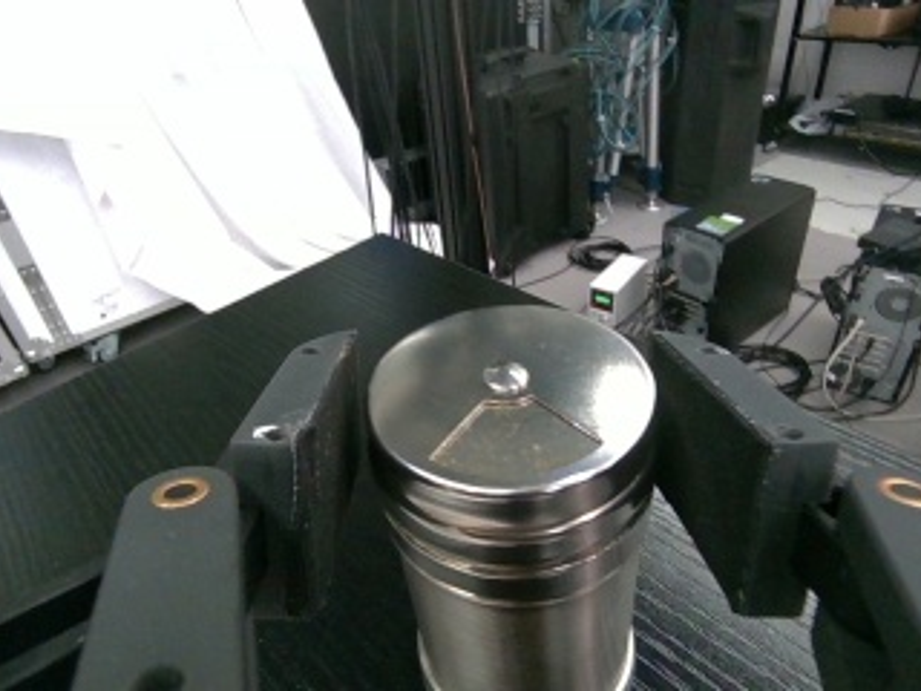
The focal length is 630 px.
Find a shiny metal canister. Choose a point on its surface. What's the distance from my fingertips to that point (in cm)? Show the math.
Where the fingertips would meet: pixel (495, 380), depth ≈ 11.2 cm
Shiny metal canister: pixel (510, 393), depth ≈ 7.4 cm
Ahead = object depth - fingertip depth = 7.4 - 11.2 = -3.8 cm
Right of the fingertips ≈ -0.1 cm
Down from the fingertips ≈ -0.1 cm
Straight-line distance = √(ahead² + right² + down²) = √((-3.8)² + (-0.1)² + (-0.1)²) = 3.8 cm
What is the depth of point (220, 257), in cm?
171.7
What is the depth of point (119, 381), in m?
0.237
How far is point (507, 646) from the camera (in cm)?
7.8
